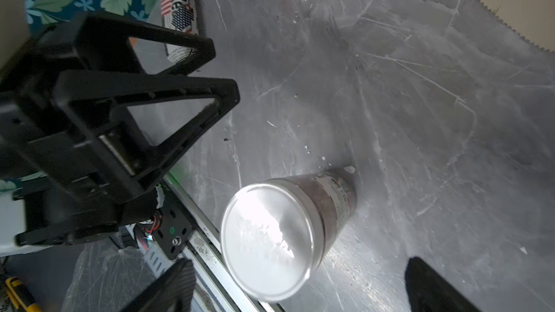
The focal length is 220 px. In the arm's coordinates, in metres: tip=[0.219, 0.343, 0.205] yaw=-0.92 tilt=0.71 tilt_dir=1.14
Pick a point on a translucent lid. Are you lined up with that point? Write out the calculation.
Translucent lid: at (270, 240)
Spot straight below the gripper: (315, 250)
Offset right in the picture ≈ -0.025 m
Offset up in the picture ≈ 0.003 m
Picture right, in the arm's axes = (cos(yaw), sin(yaw)) = (cos(-0.92), sin(-0.92)) = (0.606, -0.796)
Picture up, in the arm's axes = (-sin(yaw), cos(yaw)) = (0.796, 0.606)
Move = offset right * picture right + offset up * picture up = -0.025 * (0.606, -0.796) + 0.003 * (0.796, 0.606) = (-0.013, 0.022) m
New position = tip + move = (0.219, 0.343) + (-0.013, 0.022) = (0.206, 0.365) m
Distance to move = sqrt((-0.013)^2 + 0.022^2) = 0.026 m
Lined up (within 0.02 m)? 0.026 >= 0.02, so no
